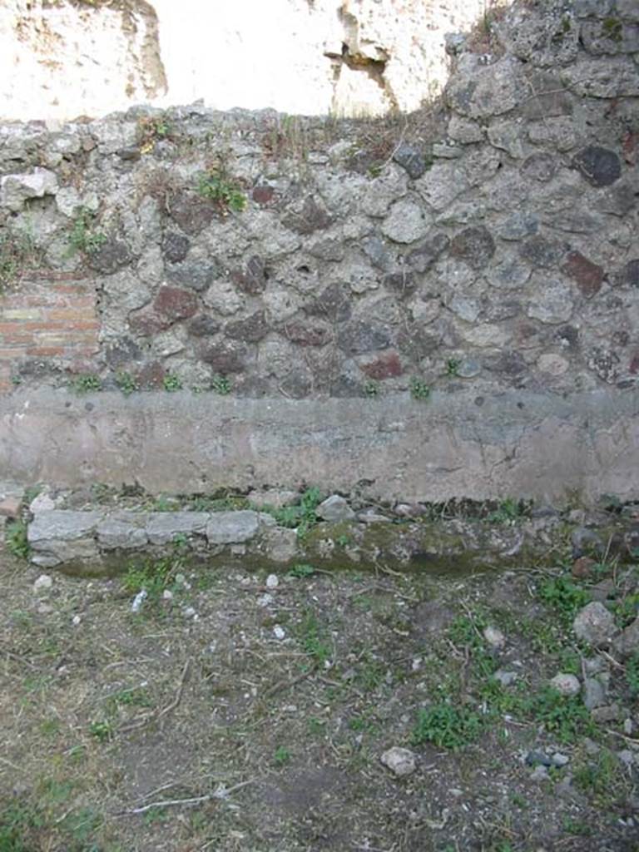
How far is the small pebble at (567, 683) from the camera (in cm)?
289.8
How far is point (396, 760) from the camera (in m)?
2.609
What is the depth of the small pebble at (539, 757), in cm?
264.3
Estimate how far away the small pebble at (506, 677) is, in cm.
297.1
